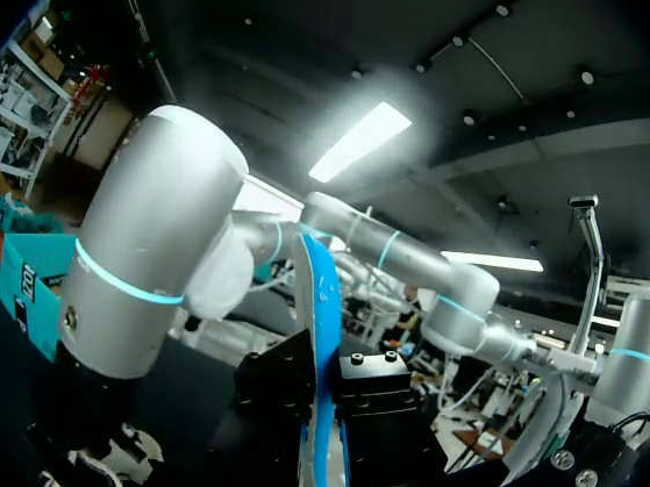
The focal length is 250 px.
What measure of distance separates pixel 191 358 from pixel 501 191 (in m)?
2.93

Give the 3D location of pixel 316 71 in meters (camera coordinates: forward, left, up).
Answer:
(1.839, 0.068, 1.563)

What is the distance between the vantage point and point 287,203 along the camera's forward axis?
4.38 metres

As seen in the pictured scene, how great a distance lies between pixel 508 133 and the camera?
54.61 inches

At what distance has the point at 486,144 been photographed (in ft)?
5.30

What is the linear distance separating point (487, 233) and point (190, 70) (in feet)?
14.99

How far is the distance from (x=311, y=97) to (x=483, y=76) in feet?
5.43

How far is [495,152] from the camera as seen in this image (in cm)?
156.2

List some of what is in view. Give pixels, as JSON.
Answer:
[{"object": "insole", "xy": [321, 309]}]

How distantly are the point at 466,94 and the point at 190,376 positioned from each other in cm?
226.9

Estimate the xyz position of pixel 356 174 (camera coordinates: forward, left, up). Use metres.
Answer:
(3.223, -0.426, 0.926)

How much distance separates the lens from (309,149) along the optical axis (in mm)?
3095

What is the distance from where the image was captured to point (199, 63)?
6.753 ft

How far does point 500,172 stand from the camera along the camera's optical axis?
191.4cm

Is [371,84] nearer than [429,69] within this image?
No

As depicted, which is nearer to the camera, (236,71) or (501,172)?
(501,172)

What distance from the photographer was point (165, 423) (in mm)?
322

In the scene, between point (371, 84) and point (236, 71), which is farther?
point (236, 71)
